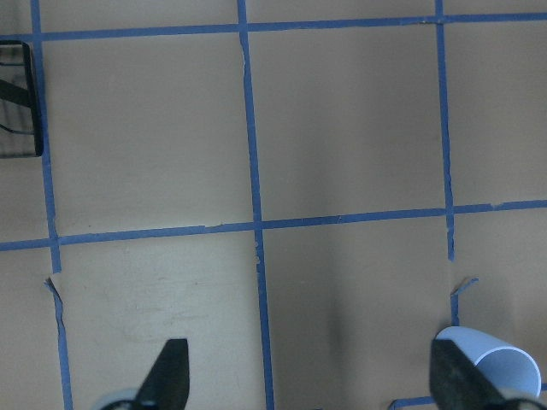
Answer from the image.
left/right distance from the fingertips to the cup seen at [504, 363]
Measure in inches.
Right: 9.6 inches
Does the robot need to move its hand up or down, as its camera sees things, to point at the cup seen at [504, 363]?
Down
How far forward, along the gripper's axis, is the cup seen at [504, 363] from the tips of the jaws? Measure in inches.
10.6 inches
